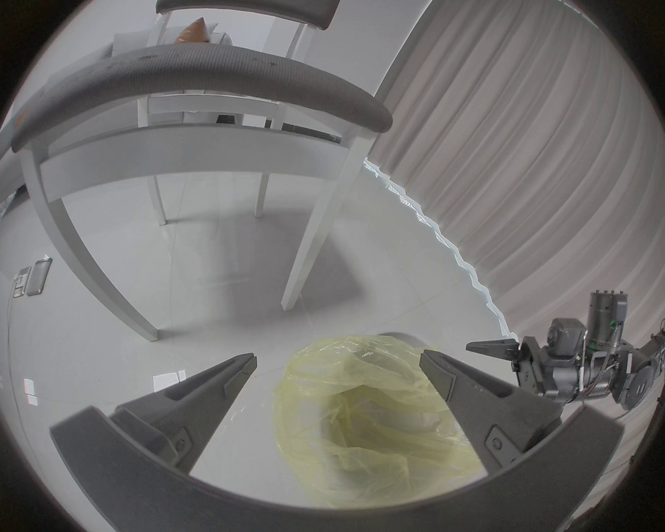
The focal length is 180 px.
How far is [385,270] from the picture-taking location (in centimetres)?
70.3

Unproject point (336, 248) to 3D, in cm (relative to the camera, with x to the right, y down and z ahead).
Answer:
(1.5, -7.3, 66.9)

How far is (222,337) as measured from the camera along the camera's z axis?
13.57 inches

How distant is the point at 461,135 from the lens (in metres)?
0.914

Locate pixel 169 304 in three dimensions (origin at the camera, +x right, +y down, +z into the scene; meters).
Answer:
(-0.385, 0.088, 0.327)

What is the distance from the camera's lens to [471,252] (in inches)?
39.81

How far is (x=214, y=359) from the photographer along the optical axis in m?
0.310

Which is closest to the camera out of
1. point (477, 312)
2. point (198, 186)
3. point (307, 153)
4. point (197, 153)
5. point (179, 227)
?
point (197, 153)

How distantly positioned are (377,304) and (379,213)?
62.9cm

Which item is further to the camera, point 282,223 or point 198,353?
point 282,223

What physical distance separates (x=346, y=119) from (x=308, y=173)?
0.067 m

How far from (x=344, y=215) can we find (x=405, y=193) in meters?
0.860

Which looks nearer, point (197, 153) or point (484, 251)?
point (197, 153)

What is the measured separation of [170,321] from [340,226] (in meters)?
0.677

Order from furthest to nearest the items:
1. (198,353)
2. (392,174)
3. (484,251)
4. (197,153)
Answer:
(392,174), (484,251), (198,353), (197,153)

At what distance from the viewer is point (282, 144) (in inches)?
5.40

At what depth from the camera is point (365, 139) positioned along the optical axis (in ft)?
0.537

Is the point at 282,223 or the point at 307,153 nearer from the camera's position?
the point at 307,153

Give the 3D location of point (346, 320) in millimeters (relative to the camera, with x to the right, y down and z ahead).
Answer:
(37, 149, 496)

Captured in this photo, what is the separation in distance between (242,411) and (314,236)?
1.196 feet

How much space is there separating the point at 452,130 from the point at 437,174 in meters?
0.355

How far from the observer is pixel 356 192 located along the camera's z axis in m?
1.064

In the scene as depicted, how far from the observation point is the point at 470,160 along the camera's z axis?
0.893 m
